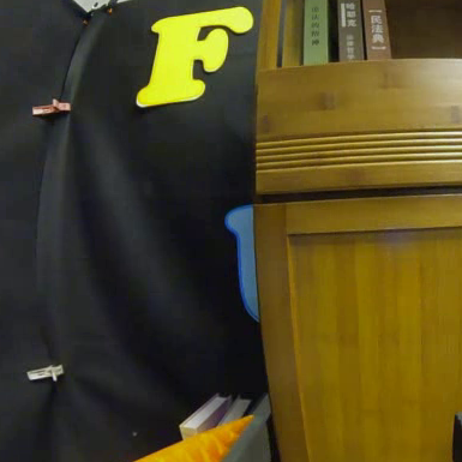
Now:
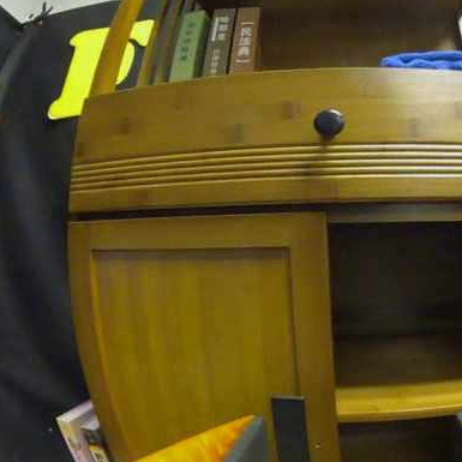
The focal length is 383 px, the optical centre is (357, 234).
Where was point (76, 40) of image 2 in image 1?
[158, 27]
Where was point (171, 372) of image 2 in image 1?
[378, 359]
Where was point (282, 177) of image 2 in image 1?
out of view
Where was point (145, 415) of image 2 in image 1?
[339, 409]
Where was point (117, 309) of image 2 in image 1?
[318, 296]
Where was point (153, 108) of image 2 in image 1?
[353, 85]
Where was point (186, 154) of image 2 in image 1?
[402, 133]
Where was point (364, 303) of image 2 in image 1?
out of view
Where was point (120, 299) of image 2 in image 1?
[324, 285]
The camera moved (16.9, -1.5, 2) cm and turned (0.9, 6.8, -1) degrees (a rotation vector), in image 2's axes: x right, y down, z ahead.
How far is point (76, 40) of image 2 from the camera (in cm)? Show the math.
Match in image 1: (158, 27)
Lens distortion: too large to triangulate
Depth ~ 73.7 cm
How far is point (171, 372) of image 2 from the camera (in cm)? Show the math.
Match in image 1: (378, 359)
Lens distortion: too large to triangulate
Depth ~ 34.1 cm
